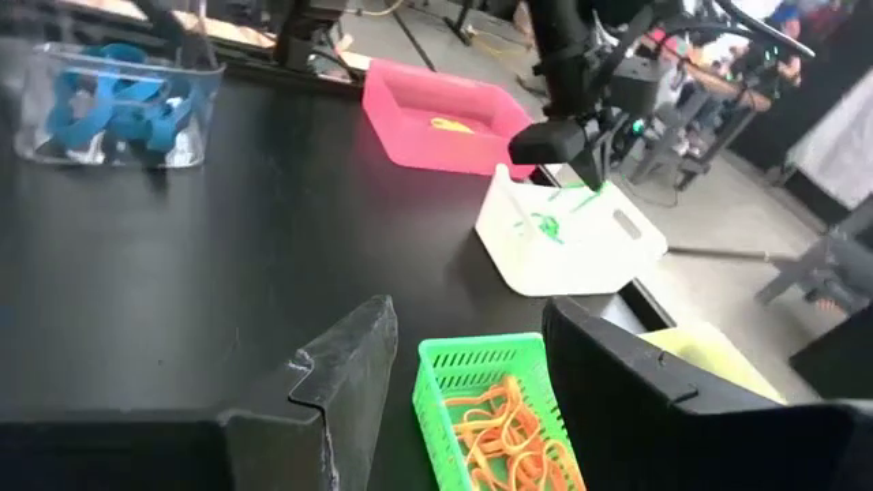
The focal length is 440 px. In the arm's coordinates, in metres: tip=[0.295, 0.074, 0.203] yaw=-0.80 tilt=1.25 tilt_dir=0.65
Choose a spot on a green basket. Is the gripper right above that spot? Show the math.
Green basket: at (465, 363)
Going straight down, the gripper lands: below the image
Error right in the image ~ 0.077 m
Error up in the image ~ 0.123 m
Image right, in the arm's axes = (cos(yaw), sin(yaw)) = (cos(-0.80), sin(-0.80)) = (0.697, -0.717)
Image up, in the arm's axes = (-sin(yaw), cos(yaw)) = (0.717, 0.697)
Move = error right * image right + error up * image up = 0.077 * (0.697, -0.717) + 0.123 * (0.717, 0.697) = (0.142, 0.031) m
New position = tip + move = (0.295, 0.074) + (0.142, 0.031) = (0.437, 0.105) m
Distance to move = sqrt(0.142**2 + 0.031**2) = 0.145 m
Lined up (within 0.02 m)? 0.145 >= 0.02, so no
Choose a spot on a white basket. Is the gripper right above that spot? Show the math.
White basket: at (577, 261)
Going straight down, the gripper lands: below the image
Error right in the image ~ 0.201 m
Error up in the image ~ 0.262 m
Image right, in the arm's axes = (cos(yaw), sin(yaw)) = (cos(-0.80), sin(-0.80)) = (0.697, -0.717)
Image up, in the arm's axes = (-sin(yaw), cos(yaw)) = (0.717, 0.697)
Move = error right * image right + error up * image up = 0.201 * (0.697, -0.717) + 0.262 * (0.717, 0.697) = (0.328, 0.038) m
New position = tip + move = (0.295, 0.074) + (0.328, 0.038) = (0.623, 0.112) m
Distance to move = sqrt(0.328**2 + 0.038**2) = 0.330 m
Lined up (within 0.02 m)? 0.330 >= 0.02, so no
